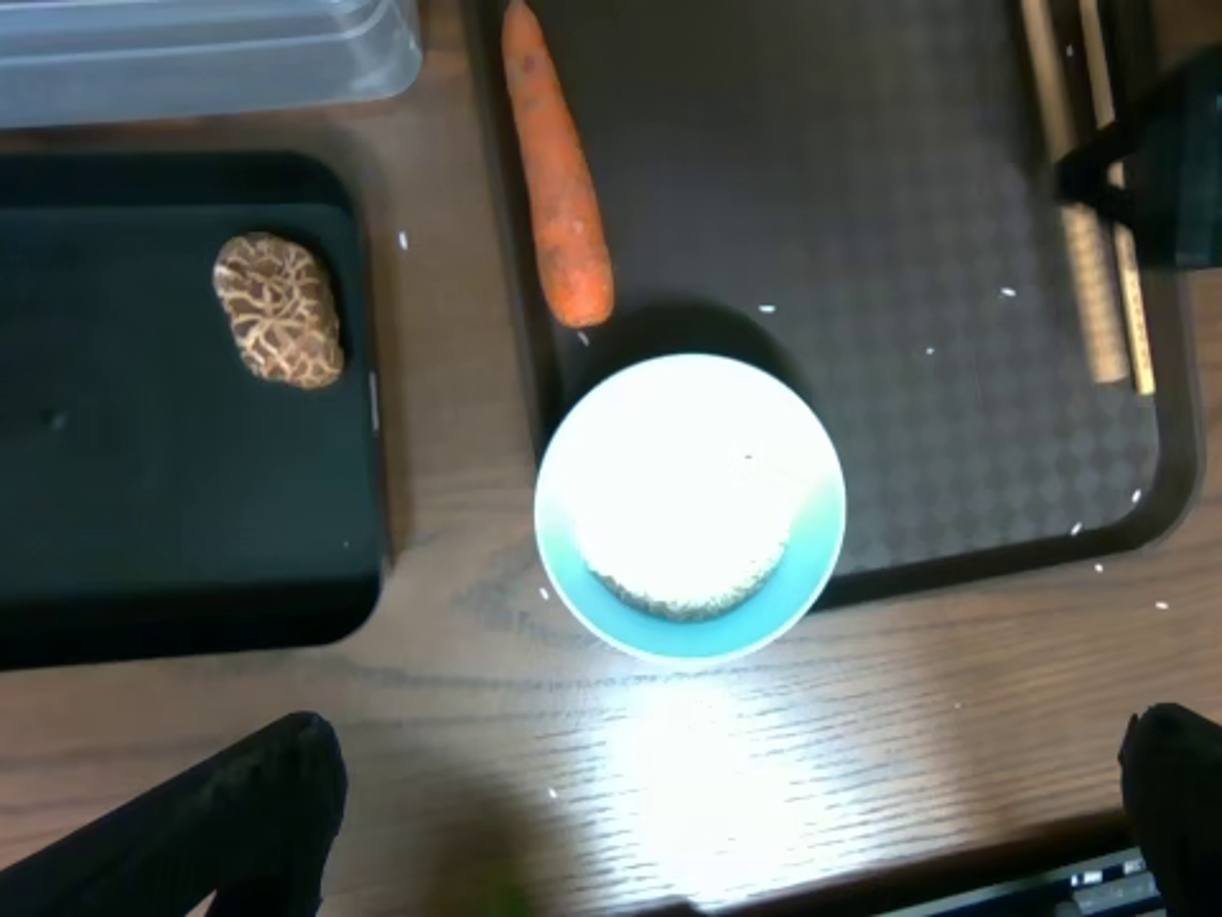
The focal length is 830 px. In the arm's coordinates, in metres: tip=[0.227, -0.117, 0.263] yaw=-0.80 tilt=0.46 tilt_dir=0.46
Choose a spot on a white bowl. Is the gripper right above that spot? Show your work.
White bowl: at (688, 505)
Spot straight below the gripper: (640, 524)
Gap right in the image ~ 0.020 m
Gap up in the image ~ 0.008 m
Image right, in the arm's axes = (cos(yaw), sin(yaw)) = (cos(-0.80), sin(-0.80)) = (0.697, -0.717)
Image up, in the arm's axes = (-sin(yaw), cos(yaw)) = (0.717, 0.697)
Move = gap right * image right + gap up * image up = 0.020 * (0.697, -0.717) + 0.008 * (0.717, 0.697) = (0.020, -0.009) m
Target = tip + move = (0.227, -0.117) + (0.020, -0.009) = (0.247, -0.126) m
Length of the move = sqrt(0.020**2 + (-0.009)**2) = 0.022 m
Lined up (within 0.02 m)? 0.022 >= 0.02, so no
